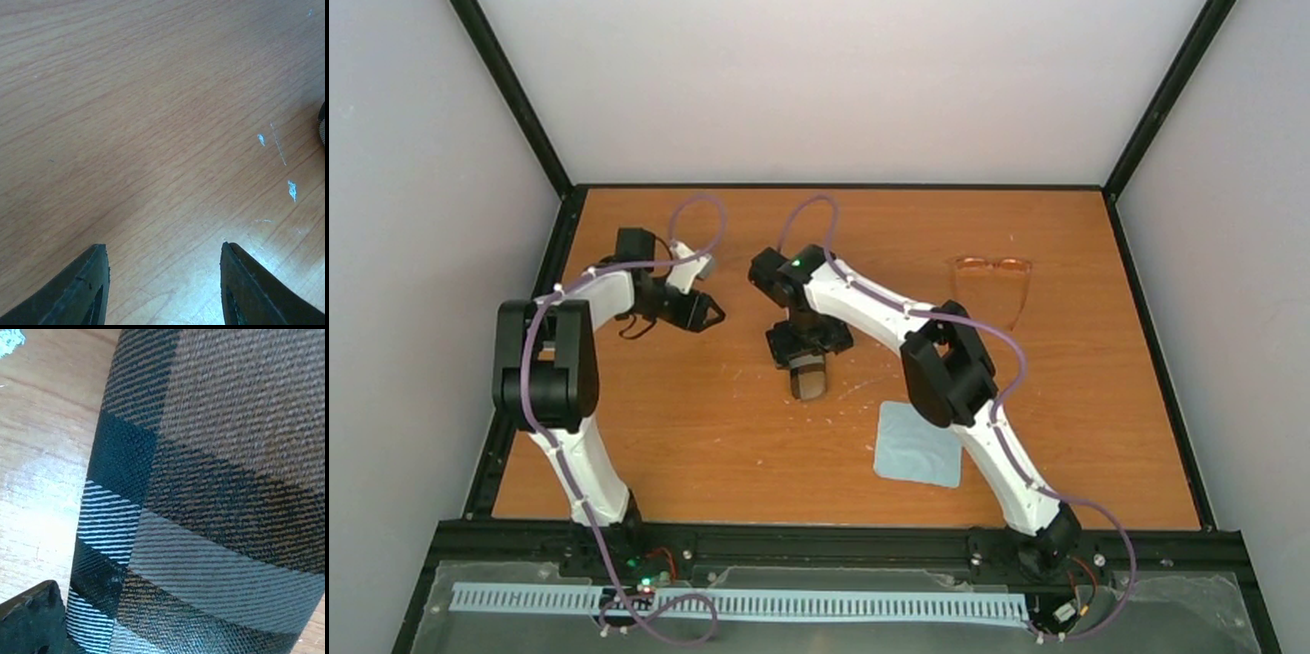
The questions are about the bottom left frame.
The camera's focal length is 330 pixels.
the case at (257, 453) relative to gripper = Right by 0.9 cm, up by 4.9 cm, back by 1.0 cm.
